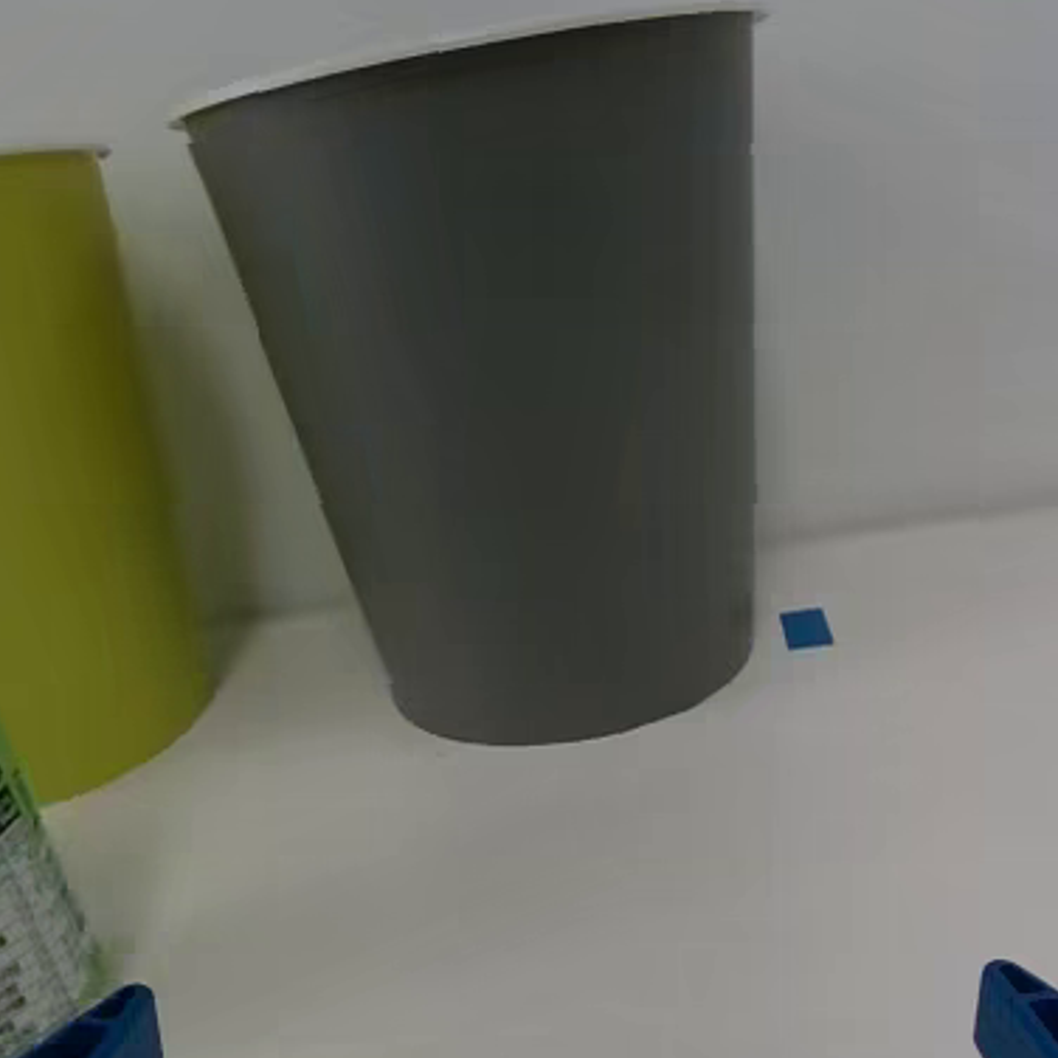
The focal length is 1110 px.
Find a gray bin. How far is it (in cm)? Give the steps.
Position in the image: (516, 378)
Edge pixels: (462, 41), (582, 739)
Span in the image = √((582 − 462)² + (739 − 41)²) = 708 px
True span ≈ 22.5 cm
Distance = focal length × true span / span in the image = 1110 × 22.5 / 708 = 35.3 cm
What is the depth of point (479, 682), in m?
0.40
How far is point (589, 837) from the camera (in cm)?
35.2
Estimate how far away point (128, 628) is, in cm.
43.0
